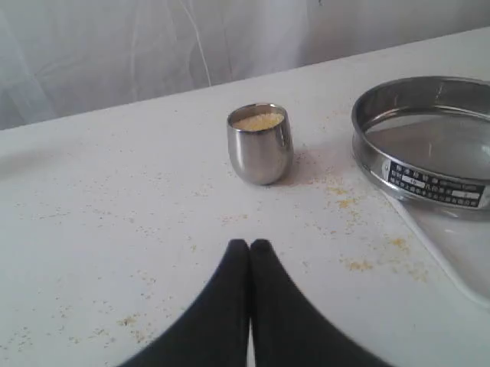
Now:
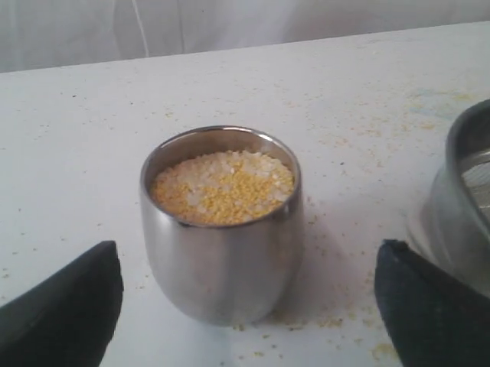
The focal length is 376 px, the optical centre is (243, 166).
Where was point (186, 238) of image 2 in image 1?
[244, 137]
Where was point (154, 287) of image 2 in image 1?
[231, 178]
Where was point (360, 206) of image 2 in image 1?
[330, 144]
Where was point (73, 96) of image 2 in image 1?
[175, 109]
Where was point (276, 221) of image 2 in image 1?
[276, 130]
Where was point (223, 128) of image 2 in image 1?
[256, 105]
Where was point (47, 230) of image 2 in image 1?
[179, 163]
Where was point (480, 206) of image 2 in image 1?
[391, 139]
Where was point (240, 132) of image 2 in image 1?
[264, 105]
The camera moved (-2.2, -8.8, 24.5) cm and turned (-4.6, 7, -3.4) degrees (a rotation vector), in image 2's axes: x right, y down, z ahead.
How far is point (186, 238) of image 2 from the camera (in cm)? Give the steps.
Match in image 1: (244, 137)
Lens distortion: small
Corrected for the turn = (244, 137) rotated by (4.6, -7, 3.4) degrees = (200, 105)
Shift in y = 105 - 238 = -133 px
Pixels from centre = 105 - 166 = -61 px
Depth = (focal length * move down - pixels from centre * move ahead) / shift = (376 * (-8.8) - (-61) * 24.5) / (-133) = (-3308.8 - (-1494.5)) / (-133) = -1814.3 / (-133) = 13.6 cm
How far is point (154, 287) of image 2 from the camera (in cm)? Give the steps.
Match in image 1: (231, 178)
Lens distortion: small
Corrected for the turn = (231, 178) rotated by (4.6, -7, 3.4) degrees = (185, 146)
Shift in y = 146 - 287 = -141 px
Pixels from centre = 146 - 166 = -20 px
Depth = (focal length * move down - pixels from centre * move ahead) / shift = (376 * (-8.8) - (-20) * 24.5) / (-141) = (-3308.8 - (-490)) / (-141) = -2818.8 / (-141) = 20.0 cm
